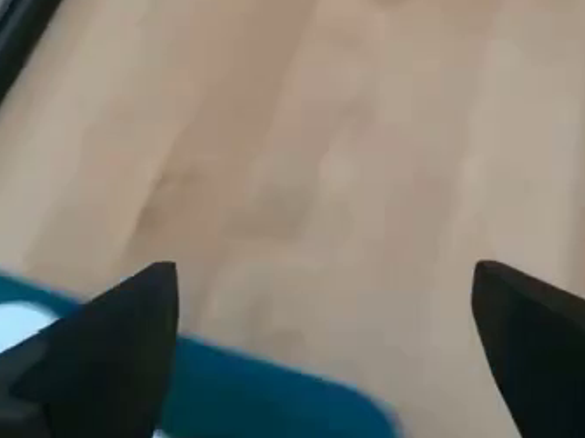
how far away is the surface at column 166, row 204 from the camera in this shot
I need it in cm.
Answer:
27.0 cm
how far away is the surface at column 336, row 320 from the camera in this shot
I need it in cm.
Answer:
23.6 cm
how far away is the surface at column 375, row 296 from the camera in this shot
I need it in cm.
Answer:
23.7 cm
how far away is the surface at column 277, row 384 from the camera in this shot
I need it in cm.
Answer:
16.9 cm
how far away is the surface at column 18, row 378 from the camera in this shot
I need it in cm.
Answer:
6.4 cm
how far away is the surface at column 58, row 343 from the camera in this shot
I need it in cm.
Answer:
7.2 cm
